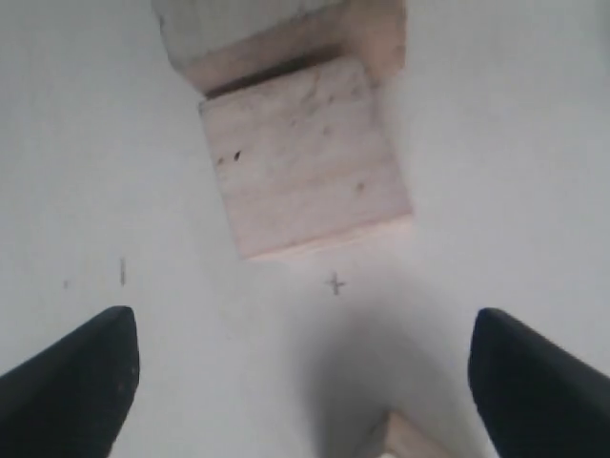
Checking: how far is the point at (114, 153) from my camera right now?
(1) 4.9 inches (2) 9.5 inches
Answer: 2
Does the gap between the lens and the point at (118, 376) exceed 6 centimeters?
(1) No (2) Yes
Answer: 2
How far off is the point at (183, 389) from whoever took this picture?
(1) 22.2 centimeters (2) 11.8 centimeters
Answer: 1
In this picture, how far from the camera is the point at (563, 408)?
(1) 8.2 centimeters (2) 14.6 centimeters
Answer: 1
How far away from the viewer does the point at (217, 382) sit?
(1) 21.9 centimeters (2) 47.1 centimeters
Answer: 1
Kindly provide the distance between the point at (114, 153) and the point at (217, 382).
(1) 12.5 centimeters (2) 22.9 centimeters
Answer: 1
